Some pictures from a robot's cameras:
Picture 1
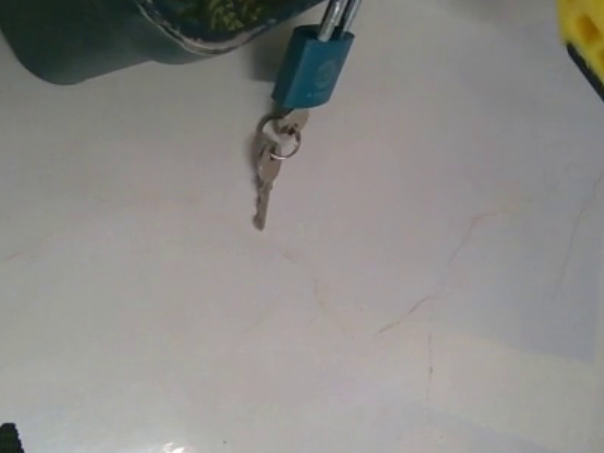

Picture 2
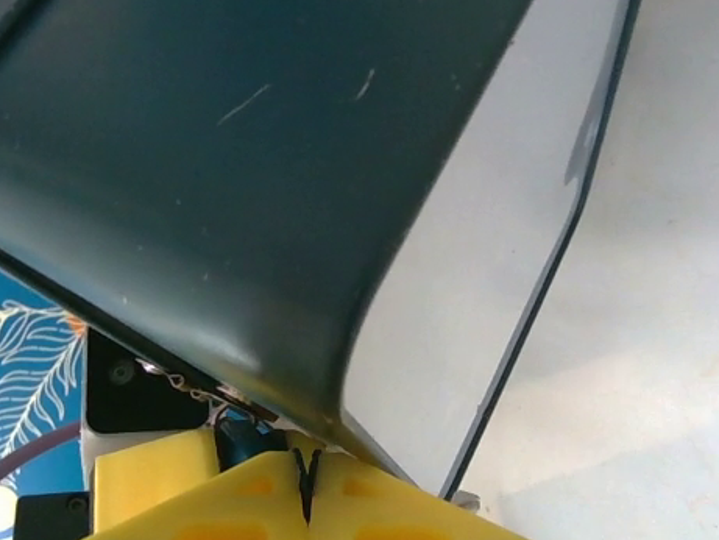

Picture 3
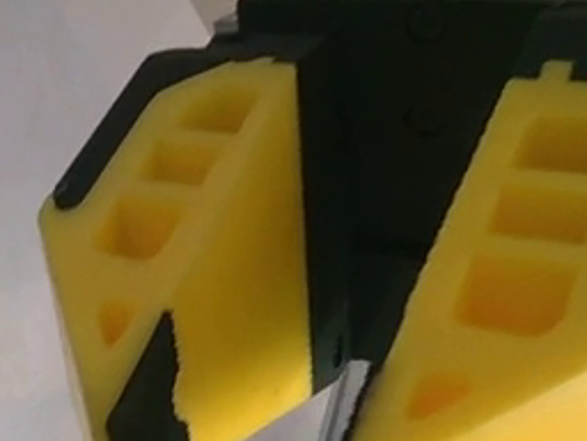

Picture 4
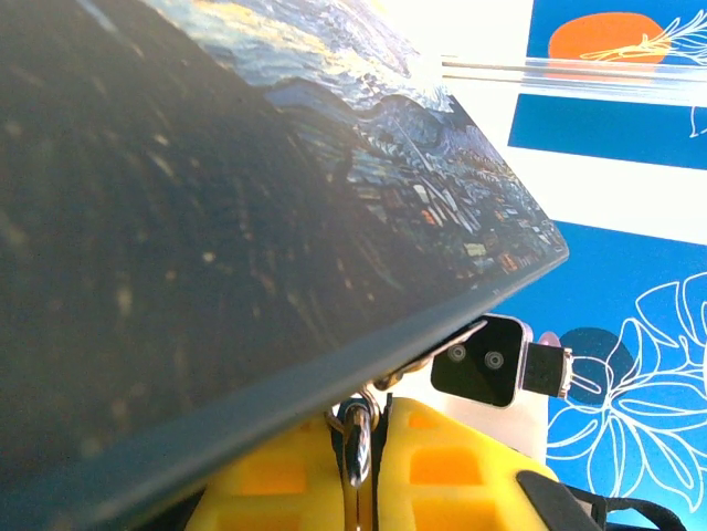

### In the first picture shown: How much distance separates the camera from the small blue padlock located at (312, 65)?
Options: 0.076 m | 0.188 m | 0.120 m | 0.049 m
0.188 m

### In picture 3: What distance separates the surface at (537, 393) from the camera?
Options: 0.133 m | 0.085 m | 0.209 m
0.085 m

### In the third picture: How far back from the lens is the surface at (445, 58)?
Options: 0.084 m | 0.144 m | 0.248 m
0.144 m

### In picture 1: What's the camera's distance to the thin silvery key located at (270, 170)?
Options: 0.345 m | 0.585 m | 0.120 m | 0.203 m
0.203 m

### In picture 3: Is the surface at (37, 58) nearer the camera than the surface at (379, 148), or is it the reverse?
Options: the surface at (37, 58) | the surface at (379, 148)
the surface at (379, 148)

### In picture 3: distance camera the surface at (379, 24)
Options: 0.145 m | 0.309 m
0.145 m

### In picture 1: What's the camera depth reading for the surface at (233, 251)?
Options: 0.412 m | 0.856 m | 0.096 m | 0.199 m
0.199 m

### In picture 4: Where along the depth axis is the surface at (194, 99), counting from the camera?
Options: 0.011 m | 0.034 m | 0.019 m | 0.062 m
0.062 m

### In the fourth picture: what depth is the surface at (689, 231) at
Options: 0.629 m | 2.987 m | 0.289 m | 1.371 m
0.629 m

